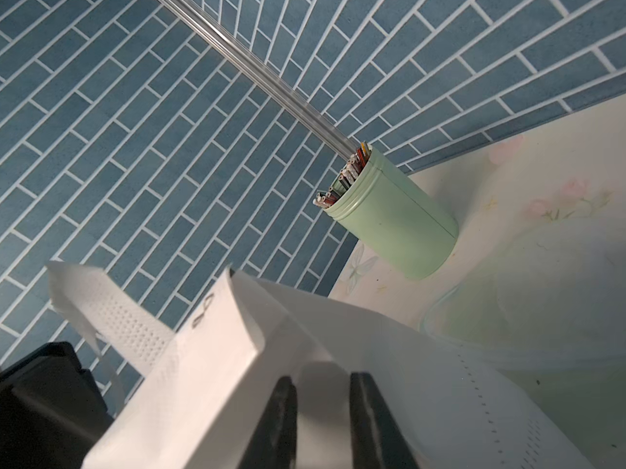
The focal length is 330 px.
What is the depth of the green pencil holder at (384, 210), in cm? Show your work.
Physical size ≈ 15.9 cm
Edge pixels: (353, 182), (446, 259)
Apparent size = sqrt((446 - 353)^2 + (259 - 182)^2) = 121 px
Distance from the camera = focal length * physical size / apparent size = 330 * 15.9 / 121 = 43.4 cm
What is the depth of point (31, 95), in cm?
61.9
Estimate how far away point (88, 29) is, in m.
0.67
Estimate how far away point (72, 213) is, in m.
0.61
